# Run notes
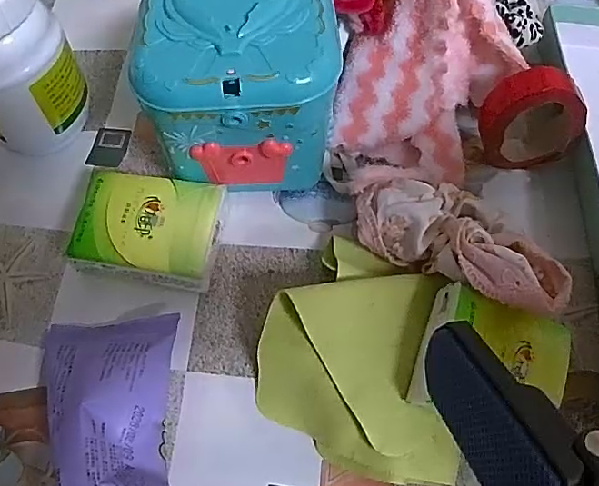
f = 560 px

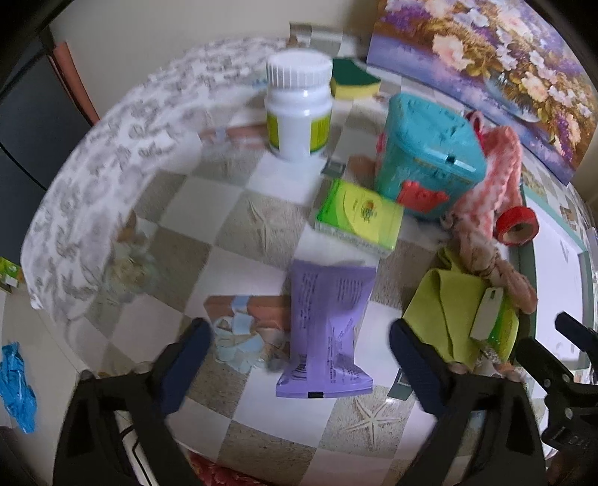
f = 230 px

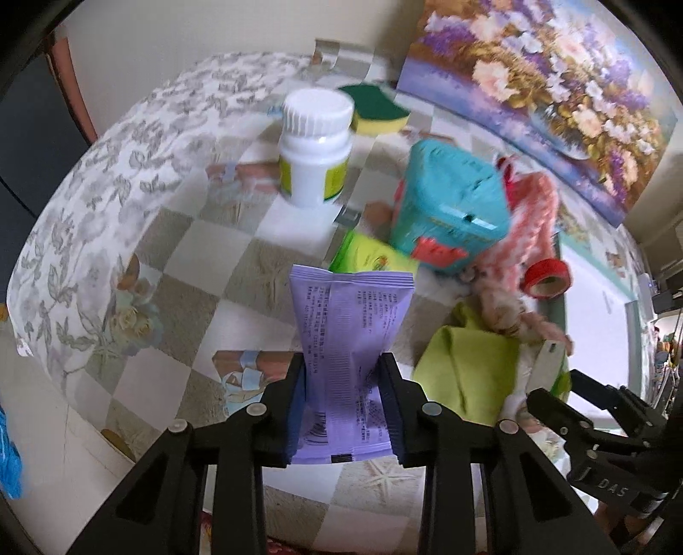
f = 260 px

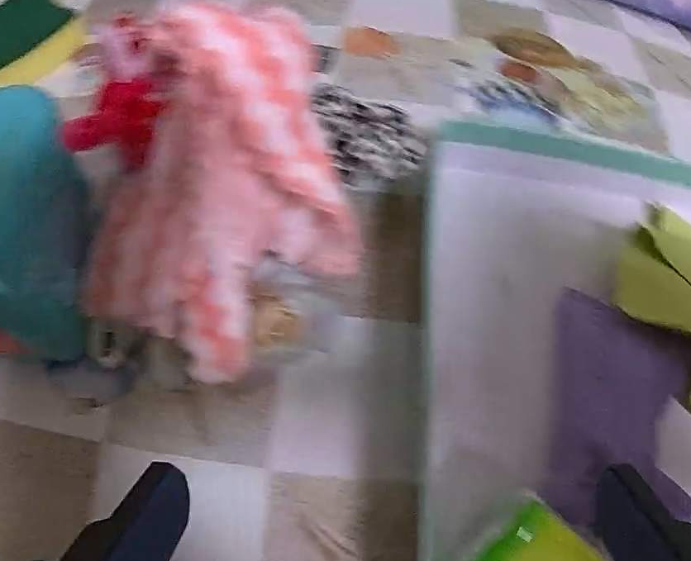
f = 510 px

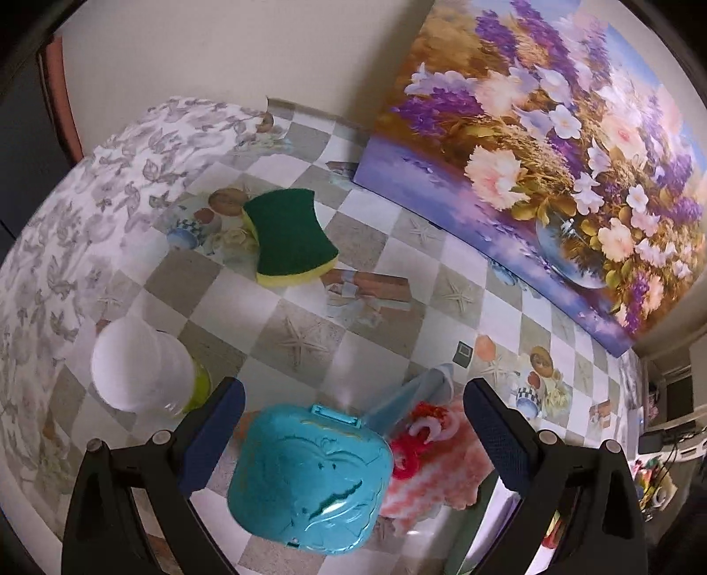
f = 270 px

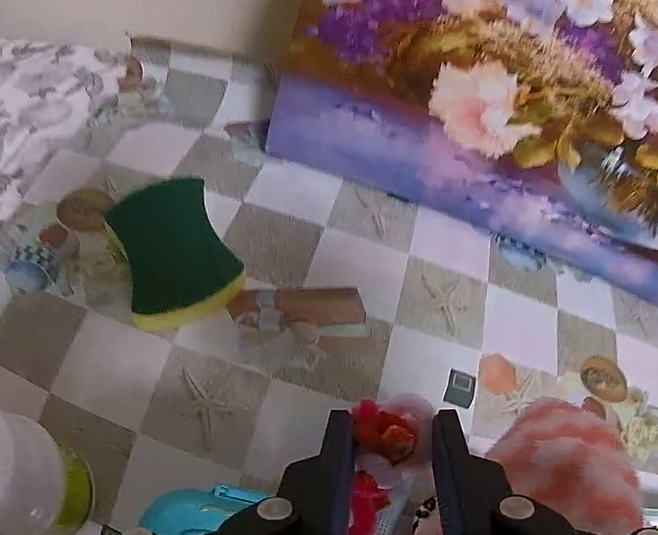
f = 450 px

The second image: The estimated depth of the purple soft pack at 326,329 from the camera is 13 centimeters.
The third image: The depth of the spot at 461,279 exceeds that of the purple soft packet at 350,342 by 12 centimeters.
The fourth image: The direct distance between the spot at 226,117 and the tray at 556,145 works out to 14 centimeters.
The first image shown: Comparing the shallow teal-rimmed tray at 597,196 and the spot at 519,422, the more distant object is the shallow teal-rimmed tray at 597,196.
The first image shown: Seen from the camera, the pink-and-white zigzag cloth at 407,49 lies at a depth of 24 centimeters.
